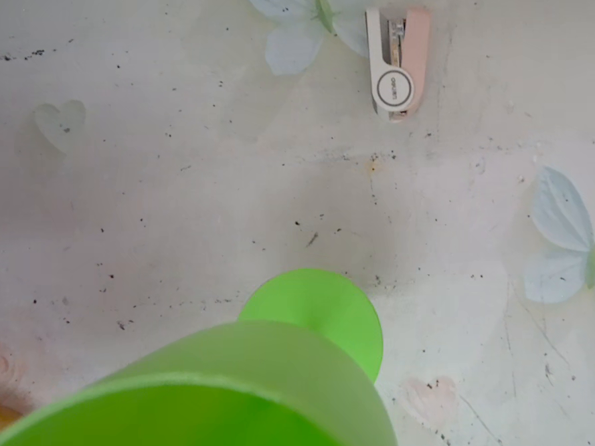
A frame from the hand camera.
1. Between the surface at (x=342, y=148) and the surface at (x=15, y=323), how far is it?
23.7 centimeters
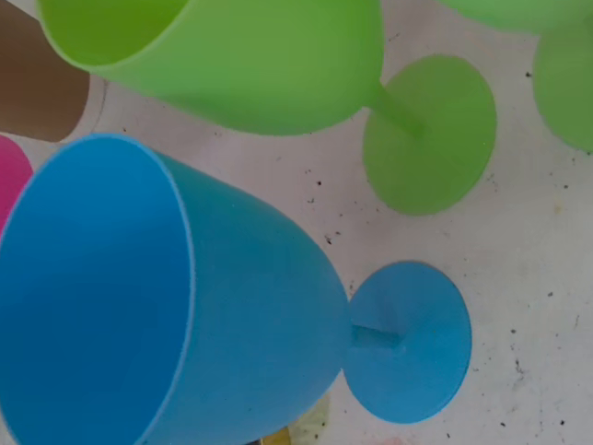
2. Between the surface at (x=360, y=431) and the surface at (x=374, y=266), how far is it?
7.9 centimeters
